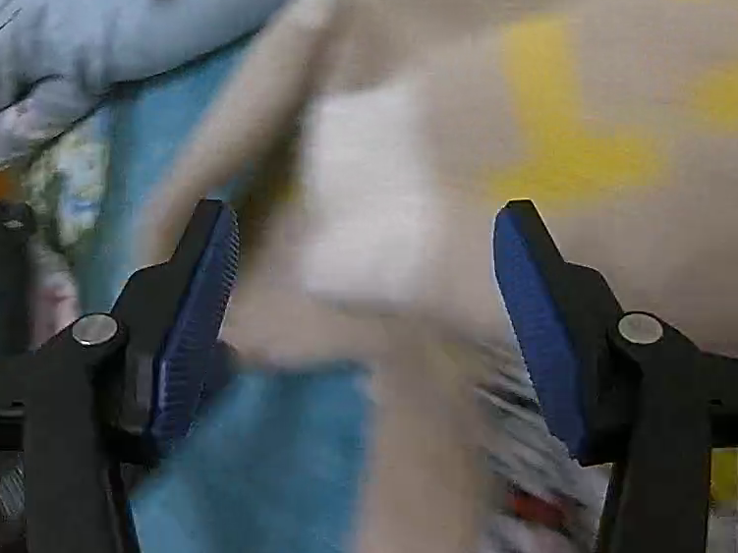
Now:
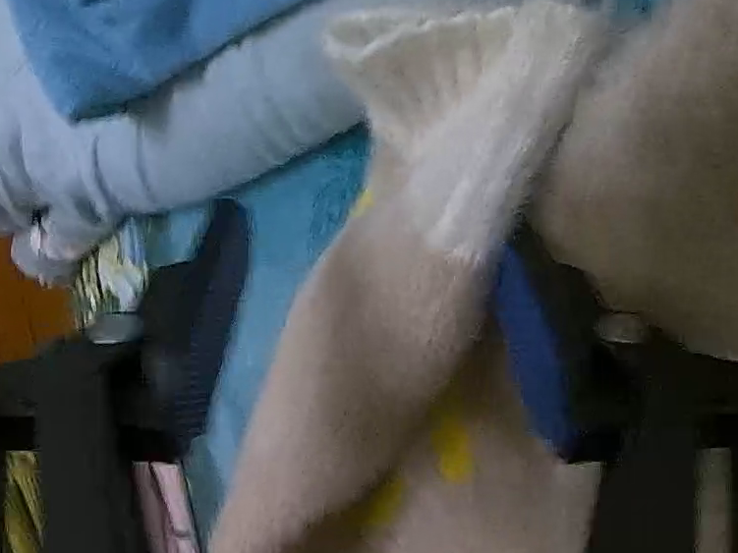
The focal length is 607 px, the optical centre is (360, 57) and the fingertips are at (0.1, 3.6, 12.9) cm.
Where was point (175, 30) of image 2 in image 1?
out of view
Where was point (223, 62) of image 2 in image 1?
out of view
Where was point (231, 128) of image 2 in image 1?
out of view
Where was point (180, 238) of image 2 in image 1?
[147, 120]
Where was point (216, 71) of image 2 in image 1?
out of view
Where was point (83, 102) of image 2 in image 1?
out of view
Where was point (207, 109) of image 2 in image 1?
out of view
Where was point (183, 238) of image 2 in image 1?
[150, 122]
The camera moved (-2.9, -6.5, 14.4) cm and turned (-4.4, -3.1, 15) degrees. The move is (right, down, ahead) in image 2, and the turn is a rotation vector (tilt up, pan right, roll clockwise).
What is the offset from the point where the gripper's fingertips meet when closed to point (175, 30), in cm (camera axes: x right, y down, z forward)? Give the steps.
Match in image 1: out of view, so can't triangulate
Depth by eye ≈ 19.1 cm
Right of the camera ≈ -6.0 cm
Down from the camera ≈ -0.9 cm
From the fingertips = (right, down, depth) - fingertips = (-6.0, -0.9, 19.1) - (0.1, 3.6, 12.9) = (-6.1, -4.5, 6.2) cm
Between the fingers? no
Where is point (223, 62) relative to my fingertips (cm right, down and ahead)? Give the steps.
Match in image 1: out of view, so can't triangulate
Depth by eye ≈ 19.1 cm
Right of the camera = (x - centre x) × depth / focal length = (223 - 360) × 19.1 / 607 = -4.3 cm
Down from the camera = (y - centre y) × depth / focal length = (62 - 57) × 19.1 / 607 = 0.2 cm
From the fingertips = (right, down, depth) - fingertips = (-4.3, 0.2, 19.1) - (0.1, 3.6, 12.9) = (-4.4, -3.4, 6.2) cm
Between the fingers? no
